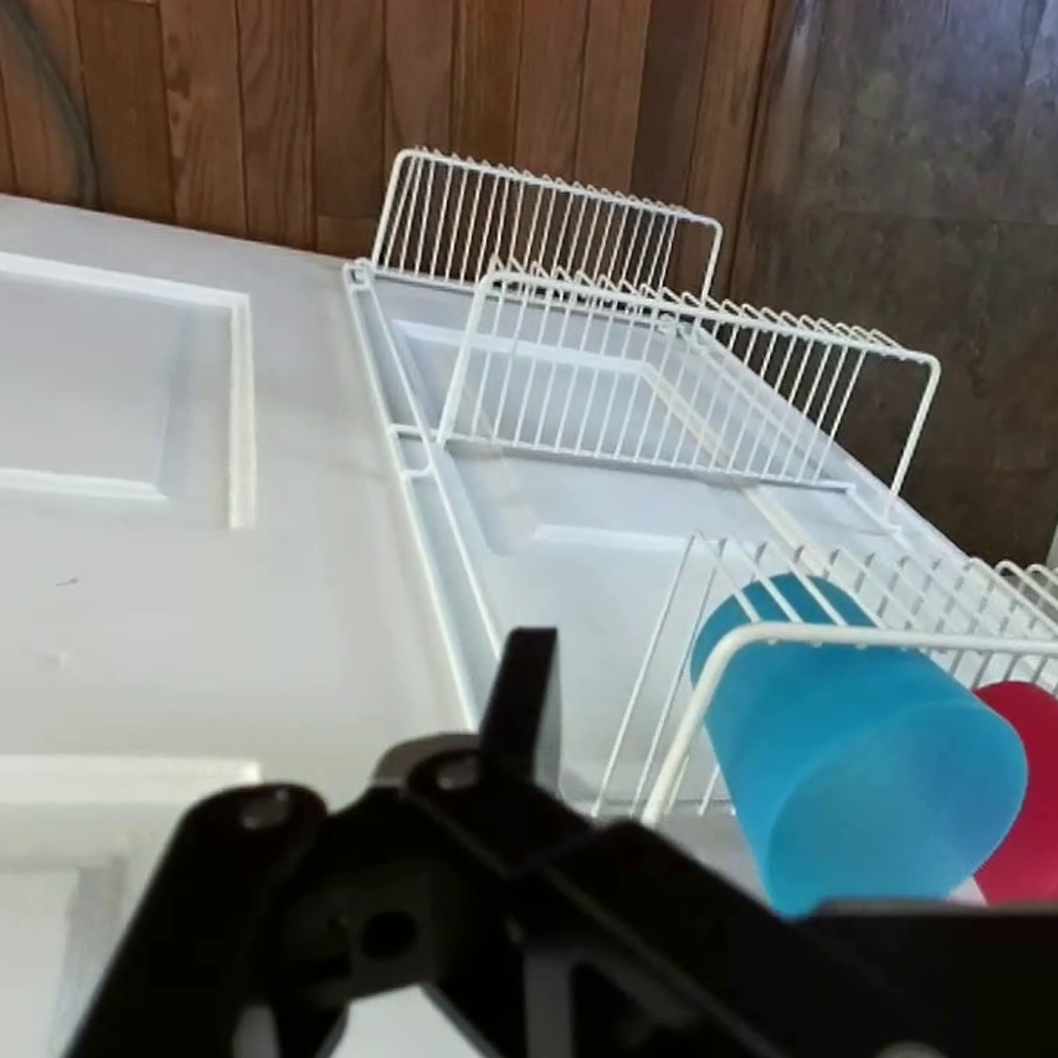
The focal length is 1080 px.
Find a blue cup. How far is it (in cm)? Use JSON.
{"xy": [875, 766], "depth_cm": 27.4}
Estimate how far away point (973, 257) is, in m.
1.152
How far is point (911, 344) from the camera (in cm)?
118.1
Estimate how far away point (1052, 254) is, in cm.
117.7
